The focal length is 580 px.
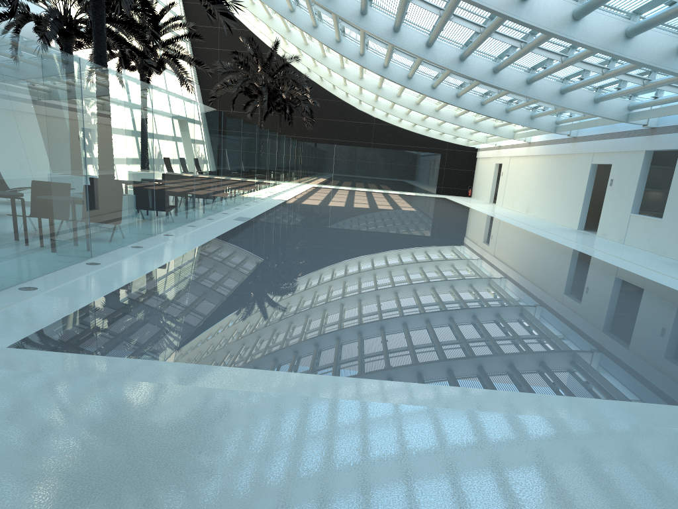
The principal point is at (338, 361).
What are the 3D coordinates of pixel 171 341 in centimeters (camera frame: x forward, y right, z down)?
(530, -154, -19)

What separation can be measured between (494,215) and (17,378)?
23958 mm

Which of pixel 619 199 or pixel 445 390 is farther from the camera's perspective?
pixel 619 199

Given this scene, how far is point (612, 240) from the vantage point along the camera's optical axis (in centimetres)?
1785

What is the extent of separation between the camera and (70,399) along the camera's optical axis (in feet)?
12.6

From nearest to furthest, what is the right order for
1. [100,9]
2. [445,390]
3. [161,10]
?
[445,390], [100,9], [161,10]

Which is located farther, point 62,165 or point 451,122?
point 451,122

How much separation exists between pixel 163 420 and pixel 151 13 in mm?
11803

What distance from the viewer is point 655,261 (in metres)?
13.7

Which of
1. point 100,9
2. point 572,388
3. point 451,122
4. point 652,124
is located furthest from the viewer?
point 451,122

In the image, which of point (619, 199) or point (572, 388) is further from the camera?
point (619, 199)

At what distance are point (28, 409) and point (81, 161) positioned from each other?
546 centimetres

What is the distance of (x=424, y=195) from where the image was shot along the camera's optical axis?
1488 inches

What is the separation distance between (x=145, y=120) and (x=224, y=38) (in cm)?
3249

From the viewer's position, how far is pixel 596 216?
29474 millimetres

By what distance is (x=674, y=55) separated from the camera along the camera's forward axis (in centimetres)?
989

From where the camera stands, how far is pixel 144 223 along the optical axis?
10493 mm

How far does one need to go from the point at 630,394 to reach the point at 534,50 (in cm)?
1070

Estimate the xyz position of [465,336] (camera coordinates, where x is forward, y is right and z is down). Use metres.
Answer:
(6.28, 1.38, -0.28)

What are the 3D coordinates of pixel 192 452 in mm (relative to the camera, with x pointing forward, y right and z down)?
(3307, -840, 517)

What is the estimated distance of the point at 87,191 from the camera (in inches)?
321

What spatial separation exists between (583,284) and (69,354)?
27.8 ft

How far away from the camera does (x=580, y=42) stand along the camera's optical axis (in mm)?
9870
